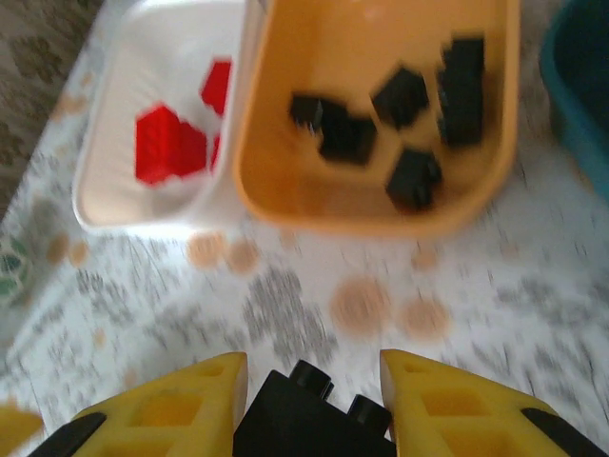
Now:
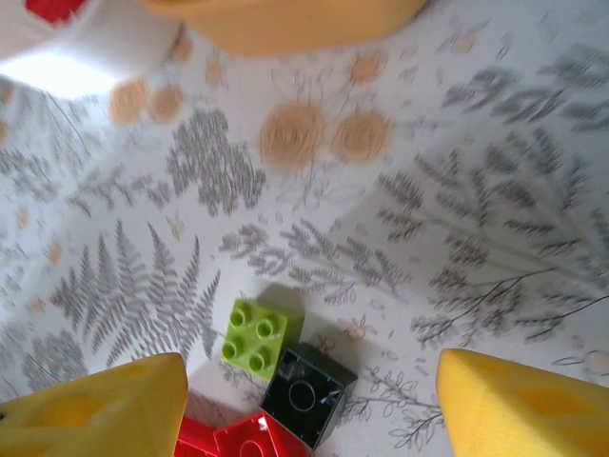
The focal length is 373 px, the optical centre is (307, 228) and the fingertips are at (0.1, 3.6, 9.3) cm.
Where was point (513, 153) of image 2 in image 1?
[559, 357]
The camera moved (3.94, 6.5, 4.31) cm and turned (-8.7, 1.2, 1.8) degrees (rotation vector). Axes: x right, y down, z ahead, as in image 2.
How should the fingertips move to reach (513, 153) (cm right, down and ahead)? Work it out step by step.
Match in image 1: (559, 357)
Lens distortion: small
With the camera's turn undone = (559, 357) rotated by (8.7, -1.2, -1.8) degrees = (542, 288)
Parallax in y = 288 - 153 = 135 px
Pixels from centre = 288 - 228 = 60 px
Depth = (focal length * move down - pixels from centre * move ahead) / parallax = (373 * 6.5 - 60 * 4.31) / 135 = (2424.5 - 258.6) / 135 = 2165.9 / 135 = 16.0 cm
Right of the camera = (x - centre x) * depth / focal length = (513 - 307) * 16.0 / 373 = 8.8 cm
Down from the camera = (y - centre y) * depth / focal length = (153 - 228) * 16.0 / 373 = -3.2 cm
From the fingertips = (right, down, depth) - fingertips = (8.8, -3.2, 16.0) - (0.1, 3.6, 9.3) = (8.7, -6.8, 6.7) cm
Between the fingers? no
